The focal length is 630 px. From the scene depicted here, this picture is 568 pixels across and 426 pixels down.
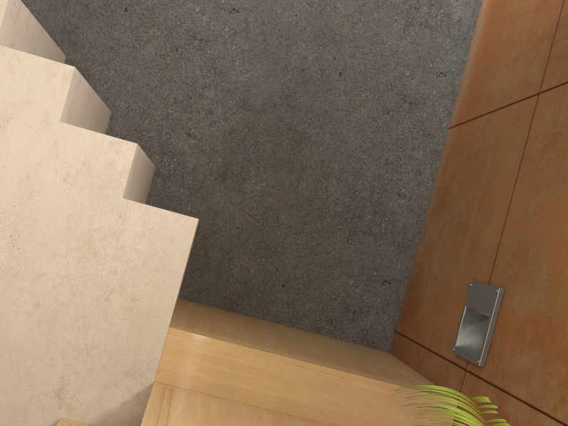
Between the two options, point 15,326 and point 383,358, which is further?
point 383,358

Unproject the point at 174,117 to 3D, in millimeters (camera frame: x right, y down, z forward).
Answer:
(-490, -426, 2807)

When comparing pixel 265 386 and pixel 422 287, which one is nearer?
pixel 265 386

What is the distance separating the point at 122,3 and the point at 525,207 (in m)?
1.89

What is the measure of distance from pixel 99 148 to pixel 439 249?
146 cm

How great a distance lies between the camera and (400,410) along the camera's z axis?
6.87 feet

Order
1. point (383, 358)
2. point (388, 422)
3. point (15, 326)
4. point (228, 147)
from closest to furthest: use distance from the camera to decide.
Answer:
point (15, 326) → point (388, 422) → point (383, 358) → point (228, 147)

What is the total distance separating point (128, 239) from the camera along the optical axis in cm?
199

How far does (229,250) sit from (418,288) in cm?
85

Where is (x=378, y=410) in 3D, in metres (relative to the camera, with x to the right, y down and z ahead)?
(0.31, 0.66, 2.08)

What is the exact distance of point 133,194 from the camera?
2246mm

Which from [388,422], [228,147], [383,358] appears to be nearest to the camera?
[388,422]

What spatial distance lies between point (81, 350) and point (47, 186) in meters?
0.53

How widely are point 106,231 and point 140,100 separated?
0.98m

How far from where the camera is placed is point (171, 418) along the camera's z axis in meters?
1.67

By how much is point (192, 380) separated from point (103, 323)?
338 mm

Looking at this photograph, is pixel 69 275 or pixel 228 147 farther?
pixel 228 147

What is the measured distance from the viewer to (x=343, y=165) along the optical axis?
290 cm

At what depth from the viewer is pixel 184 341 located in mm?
2005

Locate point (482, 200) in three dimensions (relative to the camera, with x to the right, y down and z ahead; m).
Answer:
(0.74, -0.05, 2.39)

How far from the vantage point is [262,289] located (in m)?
2.84

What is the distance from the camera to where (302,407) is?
205 cm

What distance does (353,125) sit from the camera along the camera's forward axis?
291 cm
